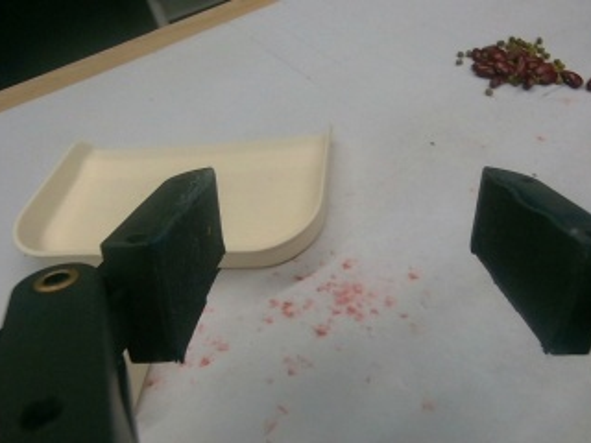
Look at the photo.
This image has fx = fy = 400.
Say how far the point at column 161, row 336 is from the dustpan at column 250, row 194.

16.7 centimetres

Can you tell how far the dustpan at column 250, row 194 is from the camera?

24.2 centimetres

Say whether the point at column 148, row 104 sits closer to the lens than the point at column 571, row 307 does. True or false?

false

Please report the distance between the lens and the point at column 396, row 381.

15.9 centimetres

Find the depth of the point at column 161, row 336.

8.0 centimetres

